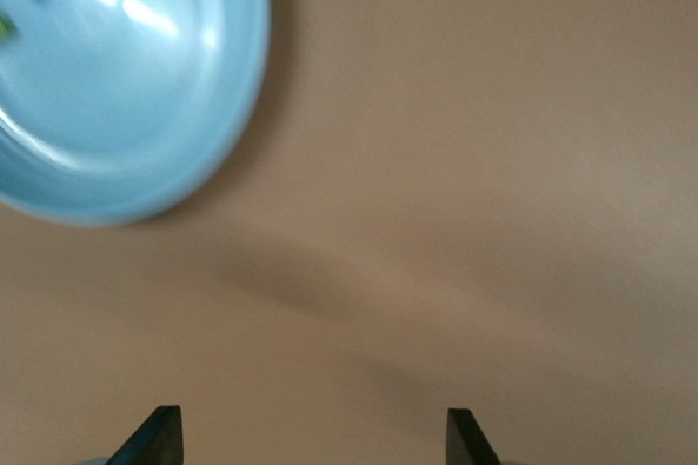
**Question:** Looking down the gripper's axis, how far ahead of the tips is the blue plate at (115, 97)? Answer in a sentence.
**Answer:** In the pointing direction, the distance still to close between the jaws and the blue plate is 82 mm.

**Question:** How far should the hand move laterally to line up with the blue plate? Answer in a sentence.
**Answer:** In the left-right direction, the blue plate is displaced from the claw by 107 mm to the left.

**Question:** Identify whether the end effector should move up or down in the wrist image to point at the blue plate. Answer in a sentence.
**Answer:** To point straight at the blue plate, the robot's hand shifts in its camera picture up.

